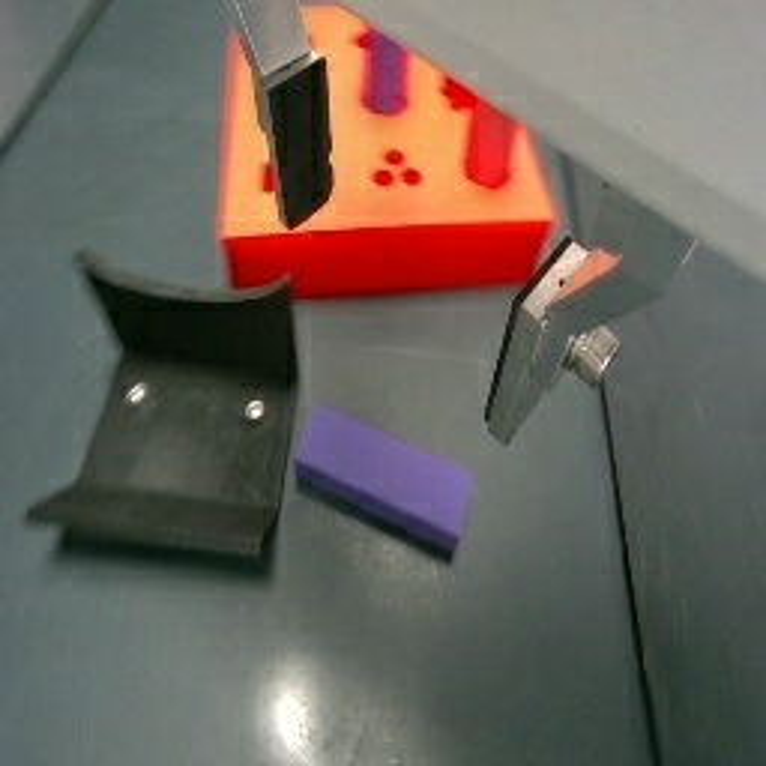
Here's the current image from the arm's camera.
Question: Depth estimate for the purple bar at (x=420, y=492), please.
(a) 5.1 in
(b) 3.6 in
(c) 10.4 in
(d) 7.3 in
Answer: c

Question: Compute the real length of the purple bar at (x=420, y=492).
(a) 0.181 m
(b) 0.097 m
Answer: b

